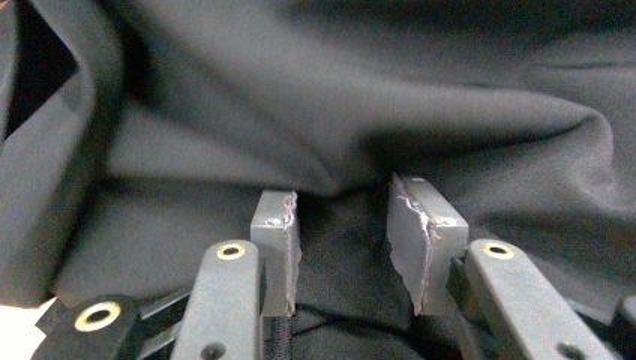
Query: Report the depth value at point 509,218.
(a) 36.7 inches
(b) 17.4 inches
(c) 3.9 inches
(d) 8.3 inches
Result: c
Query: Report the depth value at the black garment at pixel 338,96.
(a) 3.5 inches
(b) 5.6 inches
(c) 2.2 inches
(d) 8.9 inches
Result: a
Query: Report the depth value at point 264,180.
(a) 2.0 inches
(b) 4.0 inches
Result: b
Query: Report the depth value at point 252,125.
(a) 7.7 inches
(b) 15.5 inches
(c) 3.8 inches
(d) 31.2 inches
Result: c
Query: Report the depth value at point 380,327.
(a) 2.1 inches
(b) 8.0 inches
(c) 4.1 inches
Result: c
